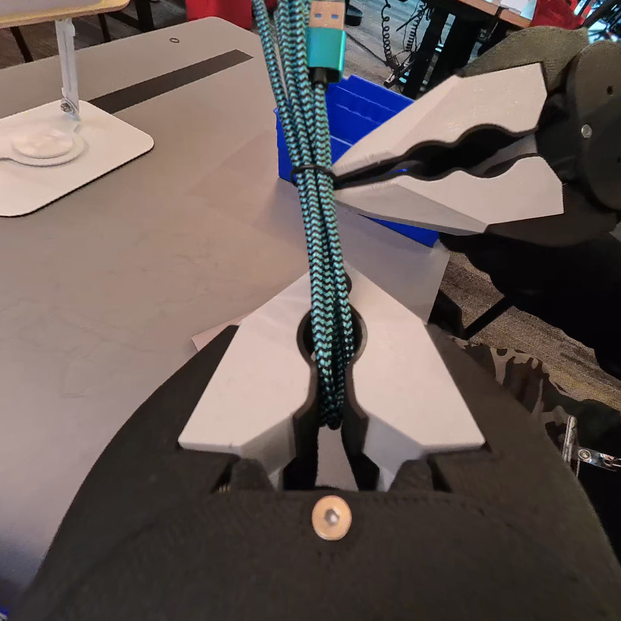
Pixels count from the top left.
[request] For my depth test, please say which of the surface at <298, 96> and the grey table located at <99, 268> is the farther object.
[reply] grey table located at <99, 268>
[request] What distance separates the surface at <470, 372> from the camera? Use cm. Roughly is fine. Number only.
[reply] 8
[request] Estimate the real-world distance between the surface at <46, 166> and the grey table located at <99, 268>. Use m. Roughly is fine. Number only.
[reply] 0.18
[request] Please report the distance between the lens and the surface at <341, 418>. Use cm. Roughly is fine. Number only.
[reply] 10
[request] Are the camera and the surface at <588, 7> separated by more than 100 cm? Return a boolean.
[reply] true
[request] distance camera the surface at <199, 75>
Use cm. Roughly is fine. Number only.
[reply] 62
